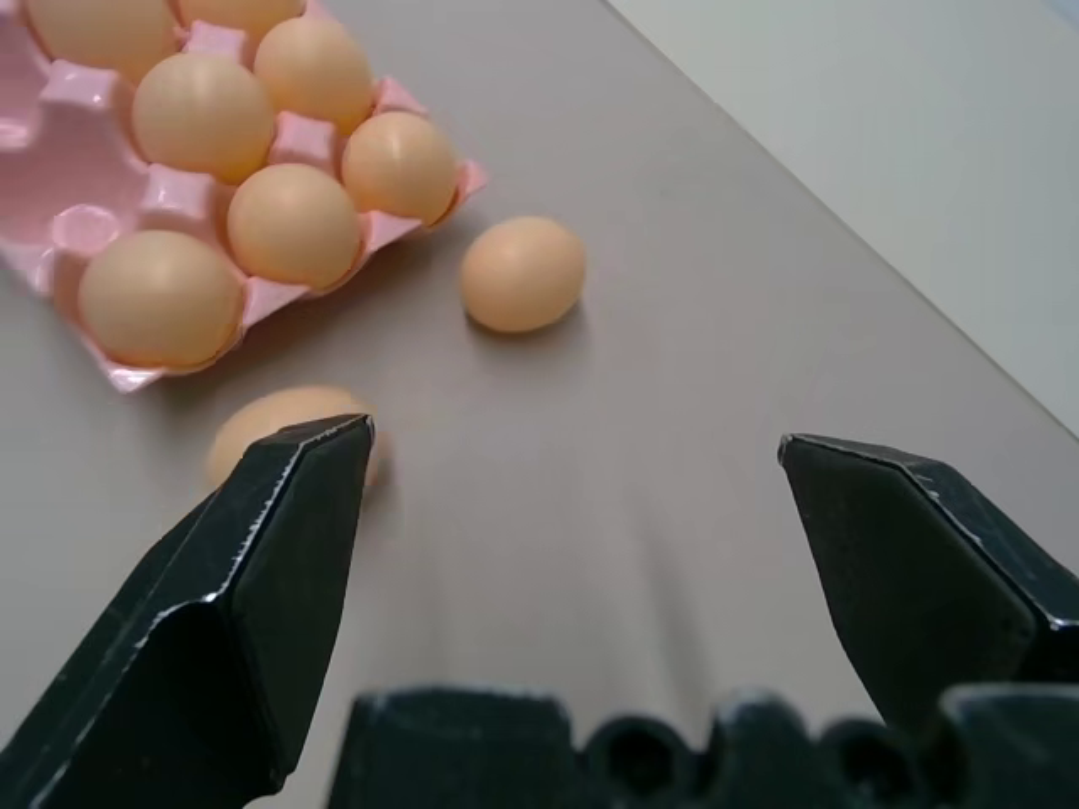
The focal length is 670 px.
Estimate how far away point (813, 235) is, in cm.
31.2
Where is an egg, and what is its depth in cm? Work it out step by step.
Position in the image: (159, 294)
Edges: (161, 231), (161, 366)
Size in pixels = 366 - 231 = 135 px
Actual size ≈ 3.6 cm
Distance from the camera = focal length * actual size / size in pixels = 670 * 3.6 / 135 = 17.9 cm
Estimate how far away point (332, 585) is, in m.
0.081
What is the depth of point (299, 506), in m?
0.070
